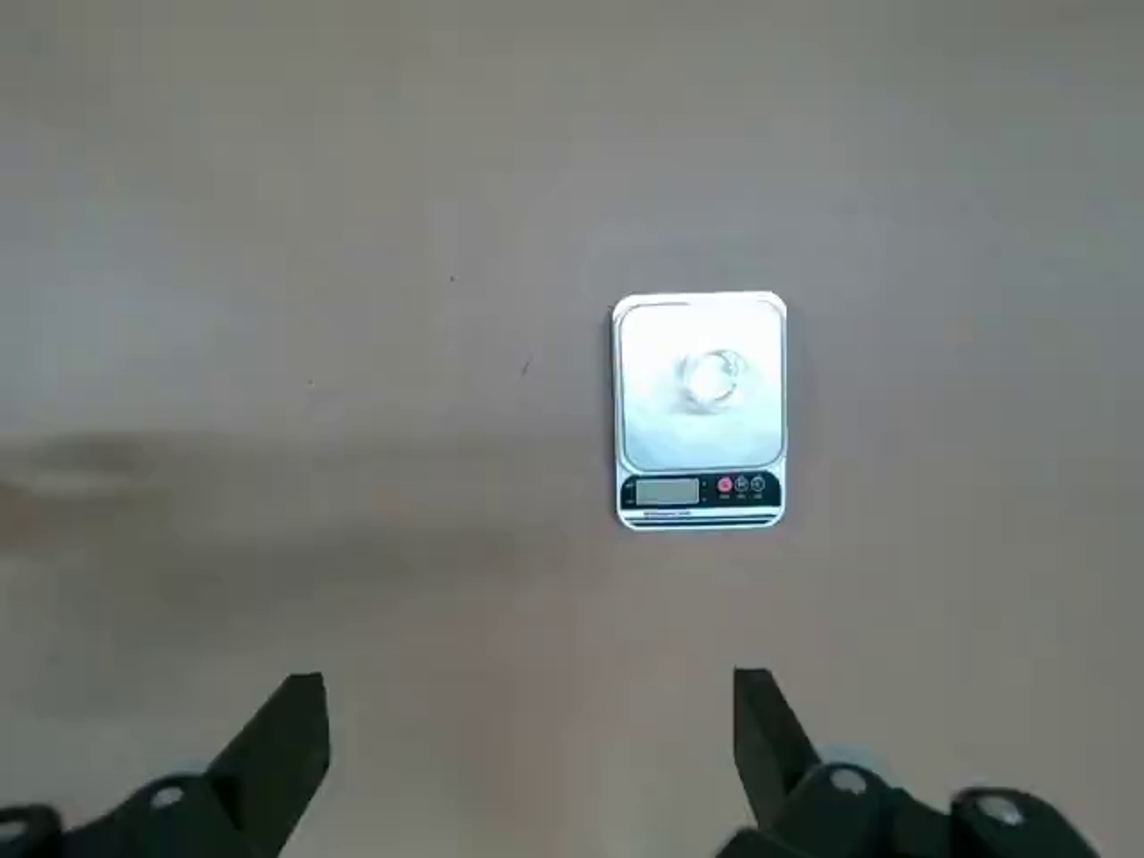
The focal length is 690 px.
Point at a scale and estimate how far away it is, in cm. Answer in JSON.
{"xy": [701, 419], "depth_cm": 58.2}
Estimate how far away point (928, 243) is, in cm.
59.1
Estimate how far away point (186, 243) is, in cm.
59.8
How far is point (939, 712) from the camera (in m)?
0.642
